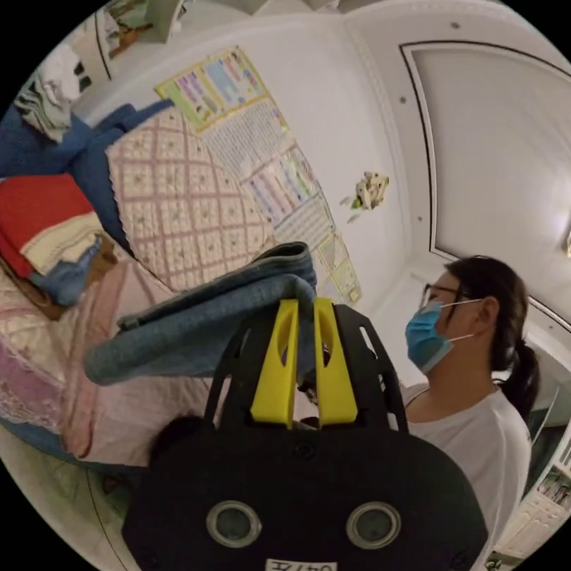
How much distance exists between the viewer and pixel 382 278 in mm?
3889

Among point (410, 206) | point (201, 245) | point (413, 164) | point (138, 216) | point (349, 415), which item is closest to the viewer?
point (349, 415)

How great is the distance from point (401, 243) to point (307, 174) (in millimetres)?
2833

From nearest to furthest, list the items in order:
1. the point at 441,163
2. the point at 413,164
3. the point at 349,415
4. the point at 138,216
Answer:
the point at 349,415 < the point at 138,216 < the point at 441,163 < the point at 413,164

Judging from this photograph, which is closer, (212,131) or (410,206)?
(212,131)

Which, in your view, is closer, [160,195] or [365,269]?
[160,195]

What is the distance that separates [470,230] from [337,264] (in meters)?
2.622

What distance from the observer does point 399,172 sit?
2709 mm

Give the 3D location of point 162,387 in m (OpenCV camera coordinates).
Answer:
(-0.363, 0.286, 0.471)

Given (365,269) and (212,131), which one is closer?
(212,131)

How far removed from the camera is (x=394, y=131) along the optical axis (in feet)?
7.366

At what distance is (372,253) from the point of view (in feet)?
10.789

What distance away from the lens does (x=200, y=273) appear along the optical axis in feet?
3.852

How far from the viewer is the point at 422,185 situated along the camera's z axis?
2702 millimetres

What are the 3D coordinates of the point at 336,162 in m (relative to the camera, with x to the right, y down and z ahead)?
(0.579, -1.488, 2.097)

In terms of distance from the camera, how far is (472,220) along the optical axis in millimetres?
2353

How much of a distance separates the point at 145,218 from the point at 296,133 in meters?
1.675

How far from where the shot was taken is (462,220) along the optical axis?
8.325 ft

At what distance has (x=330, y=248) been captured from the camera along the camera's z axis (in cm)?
268.1

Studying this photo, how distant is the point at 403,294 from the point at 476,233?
2.011 meters

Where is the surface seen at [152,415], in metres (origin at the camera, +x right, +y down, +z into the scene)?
(-0.355, 0.325, 0.386)

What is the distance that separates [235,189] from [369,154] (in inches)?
83.02

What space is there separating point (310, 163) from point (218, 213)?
4.369ft
